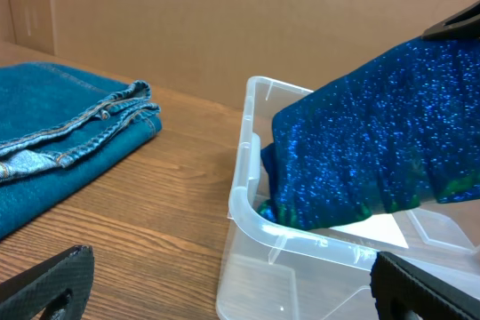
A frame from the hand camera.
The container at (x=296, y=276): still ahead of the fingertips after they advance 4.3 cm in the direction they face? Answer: yep
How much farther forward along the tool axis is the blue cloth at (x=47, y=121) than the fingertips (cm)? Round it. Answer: 26 cm
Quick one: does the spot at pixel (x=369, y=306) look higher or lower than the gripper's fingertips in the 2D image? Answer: lower
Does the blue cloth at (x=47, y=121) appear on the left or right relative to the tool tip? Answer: left
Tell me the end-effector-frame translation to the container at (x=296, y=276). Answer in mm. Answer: right 42 mm / down 73 mm / forward 60 mm
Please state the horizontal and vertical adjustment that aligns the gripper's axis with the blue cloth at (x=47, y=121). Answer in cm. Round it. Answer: left 22 cm / down 4 cm
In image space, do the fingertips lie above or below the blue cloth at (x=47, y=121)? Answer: below
